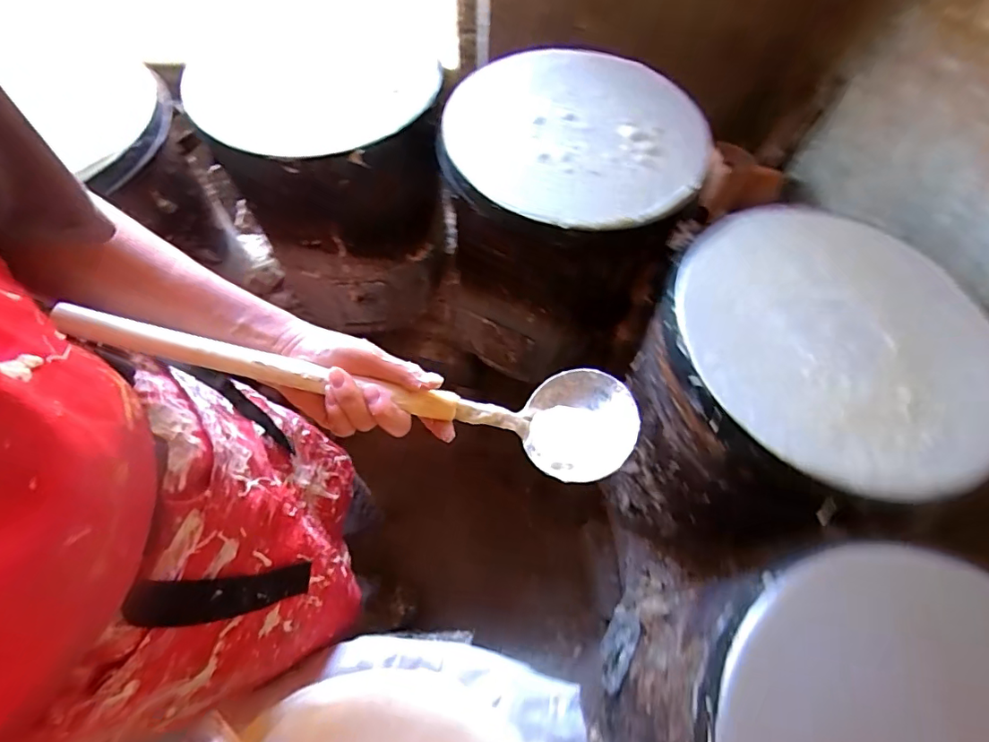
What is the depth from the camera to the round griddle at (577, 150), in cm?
71.5
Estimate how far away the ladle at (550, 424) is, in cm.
37.7
